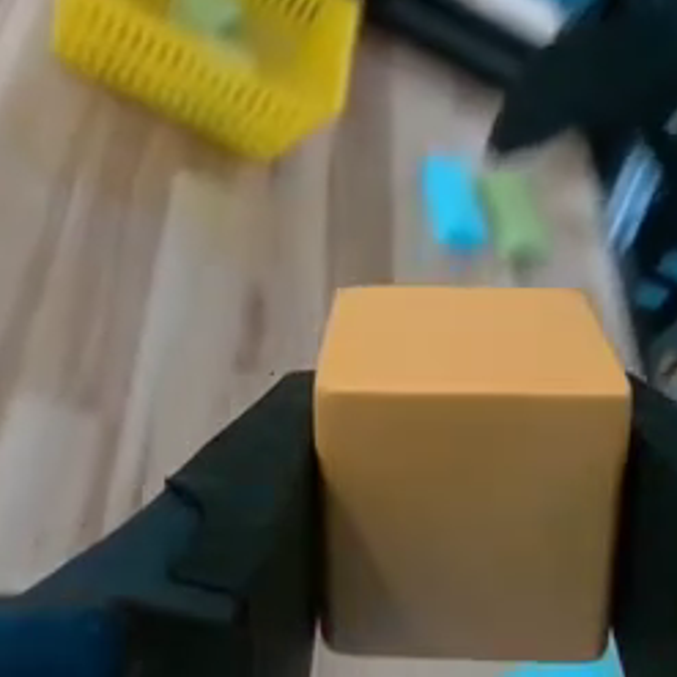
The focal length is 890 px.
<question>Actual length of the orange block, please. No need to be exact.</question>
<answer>4cm</answer>
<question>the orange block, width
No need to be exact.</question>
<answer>3cm</answer>
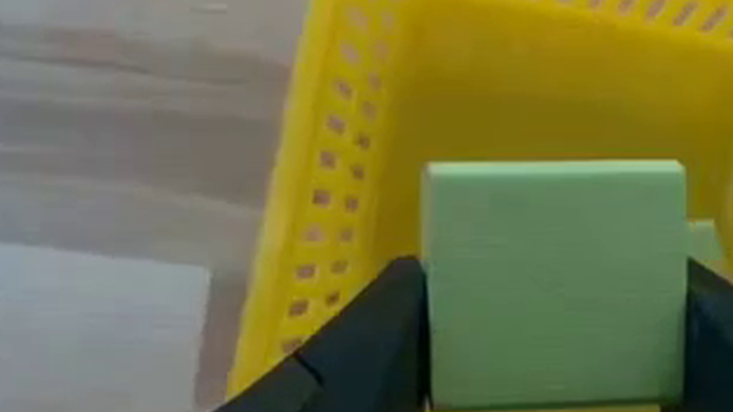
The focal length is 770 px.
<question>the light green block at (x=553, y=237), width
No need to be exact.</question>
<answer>3cm</answer>
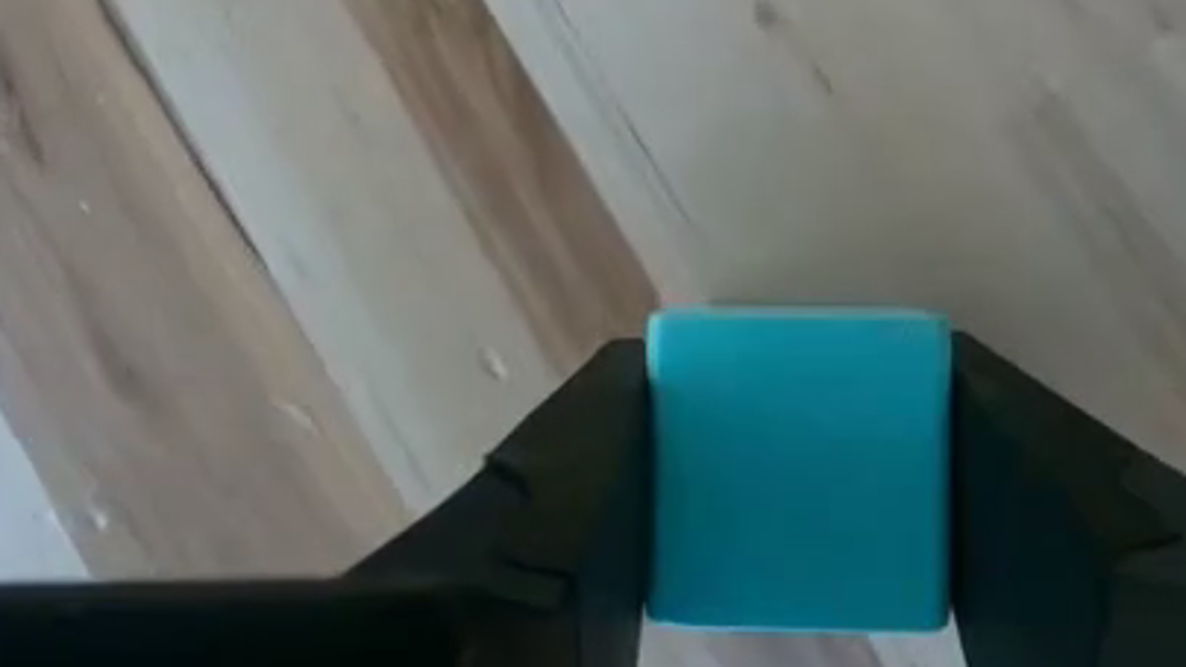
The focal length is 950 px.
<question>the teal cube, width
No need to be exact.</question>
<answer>3cm</answer>
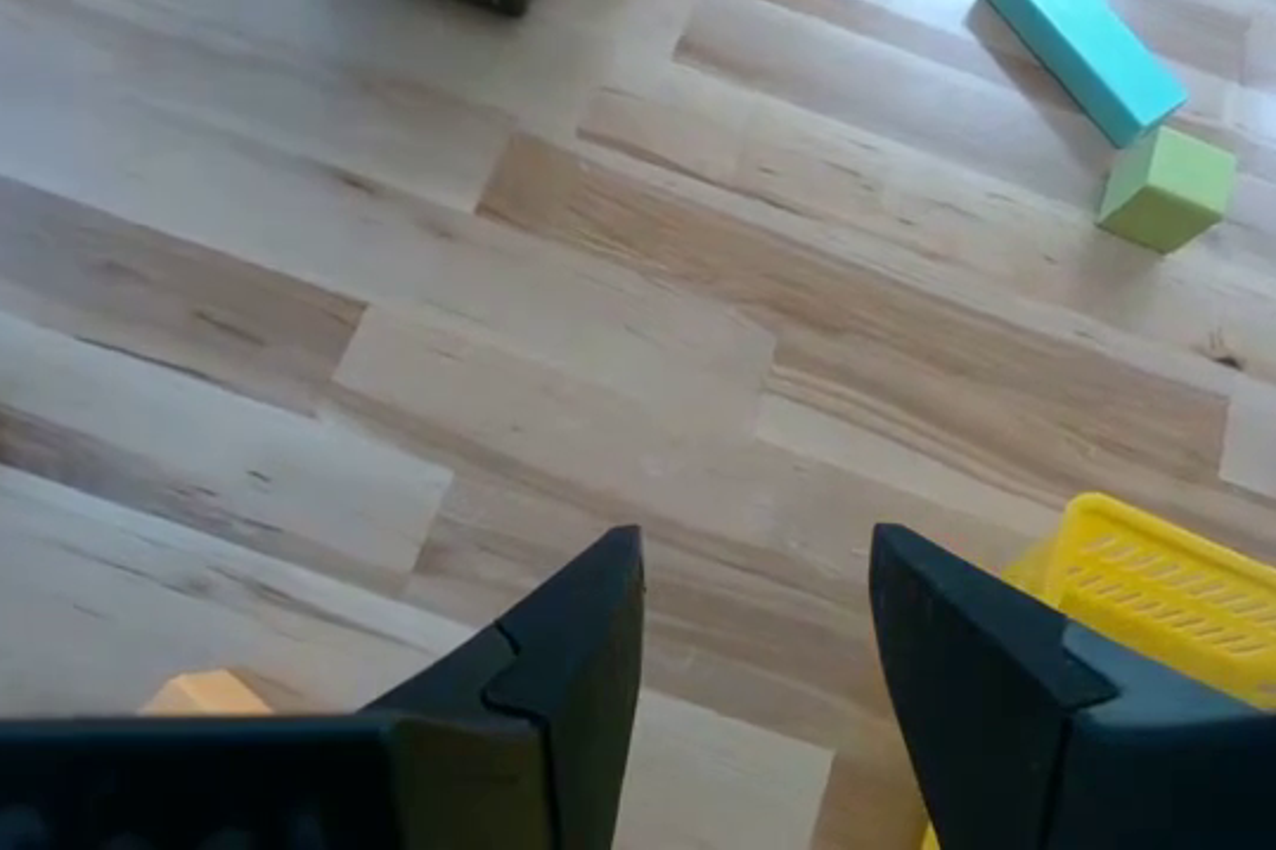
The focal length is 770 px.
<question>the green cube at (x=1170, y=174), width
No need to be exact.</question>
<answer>4cm</answer>
